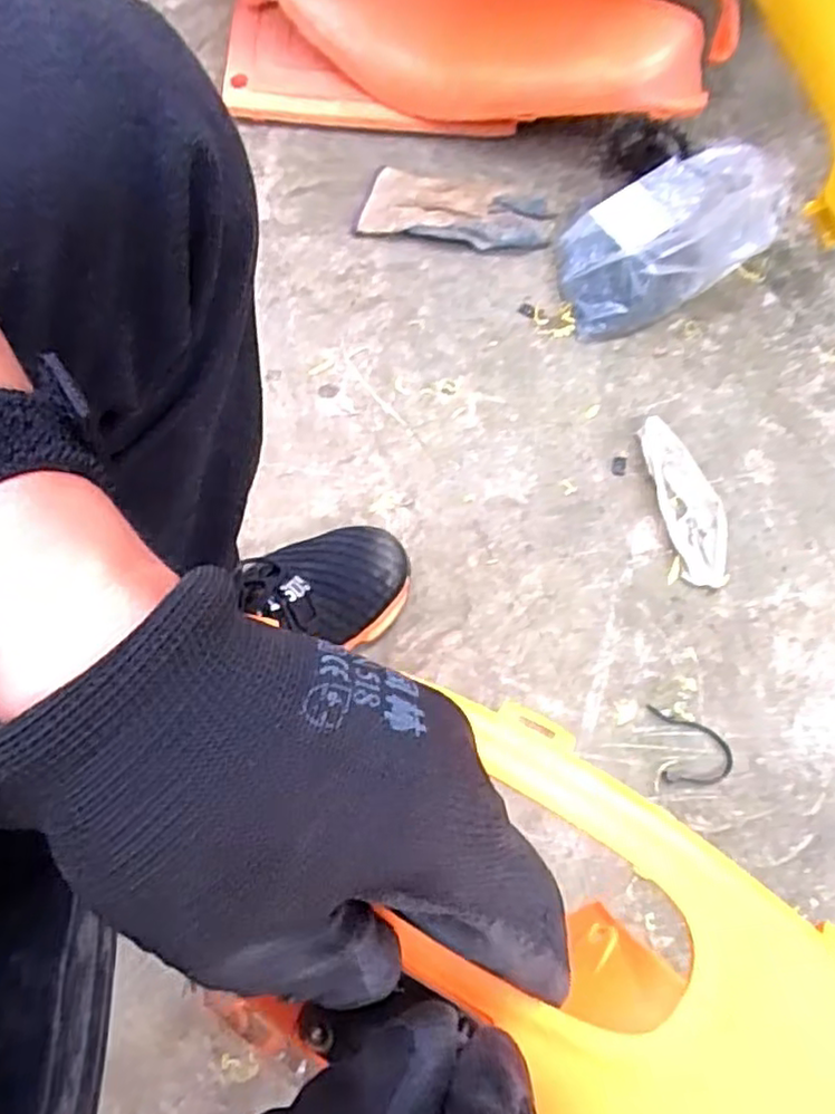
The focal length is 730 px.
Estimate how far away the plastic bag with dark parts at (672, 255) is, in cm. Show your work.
Endpoints: (563, 300), (783, 168)
Real span ≈ 24.9 cm
Span in pixels = √((783 − 563)² + (300 − 168)²) = 257 px
Depth = focal length × real span / span in pixels = 730 × 24.9 / 257 = 70.7 cm
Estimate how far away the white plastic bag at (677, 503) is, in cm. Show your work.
Endpoints: (657, 416), (713, 589)
Real span ≈ 16.6 cm
Span in pixels = √((713 − 657)² + (589 − 416)²) = 182 px
Depth = focal length × real span / span in pixels = 730 × 16.6 / 182 = 66.6 cm
